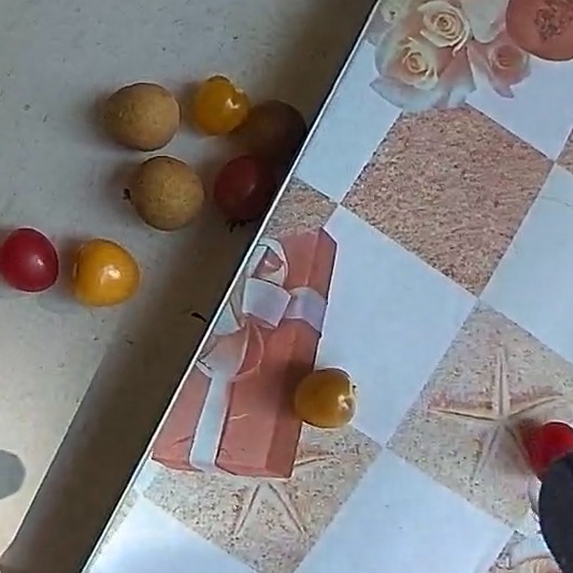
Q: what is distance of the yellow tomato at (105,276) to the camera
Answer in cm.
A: Maybe 22.5 centimetres.
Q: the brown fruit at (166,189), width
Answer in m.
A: It's about 0.026 metres across.
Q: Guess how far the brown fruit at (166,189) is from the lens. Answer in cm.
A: Around 22.5 centimetres.
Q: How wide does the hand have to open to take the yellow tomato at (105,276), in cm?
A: About 2.4 centimetres, judging by the image.
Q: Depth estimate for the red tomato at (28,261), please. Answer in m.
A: About 0.228 metres from the camera.
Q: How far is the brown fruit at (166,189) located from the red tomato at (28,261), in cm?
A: About 5.6 centimetres apart.
